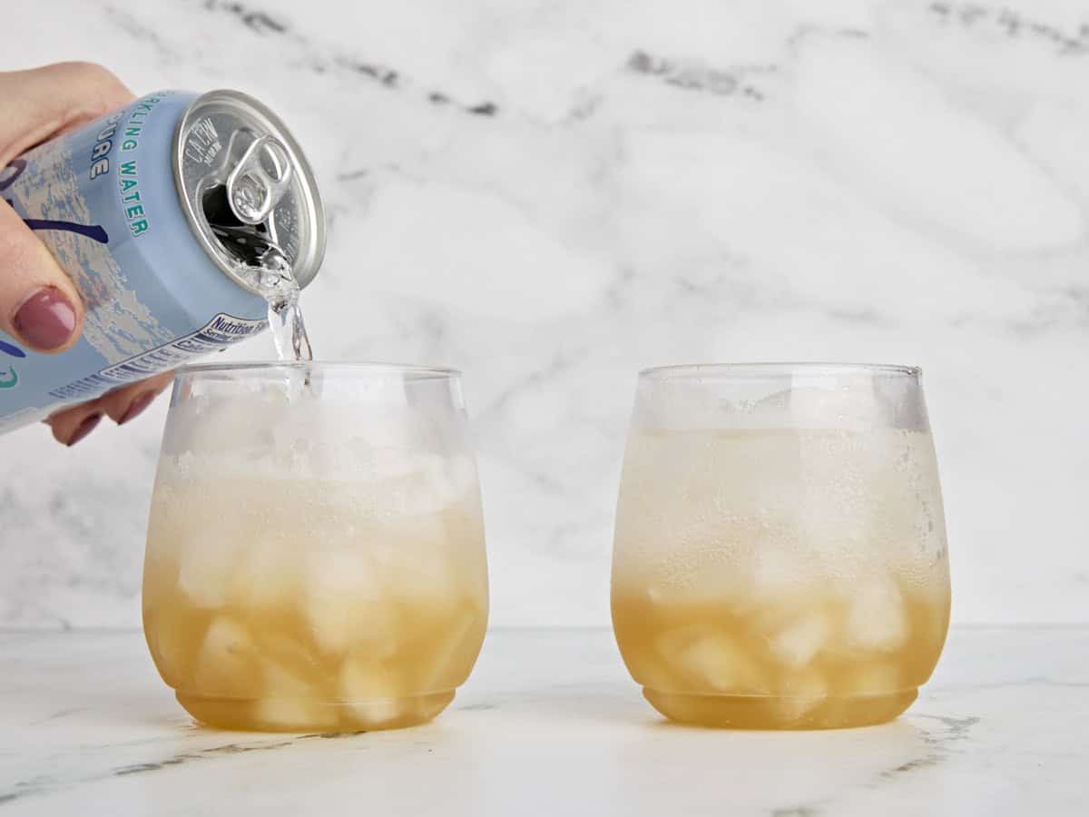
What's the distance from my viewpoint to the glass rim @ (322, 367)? About 52.9 cm
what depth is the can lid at About 59.4 cm
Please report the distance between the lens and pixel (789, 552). About 51.8 cm
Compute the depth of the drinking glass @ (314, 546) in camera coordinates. About 52.0 cm
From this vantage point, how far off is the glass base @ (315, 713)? About 52.3 cm
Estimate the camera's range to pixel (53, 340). About 56.5 cm
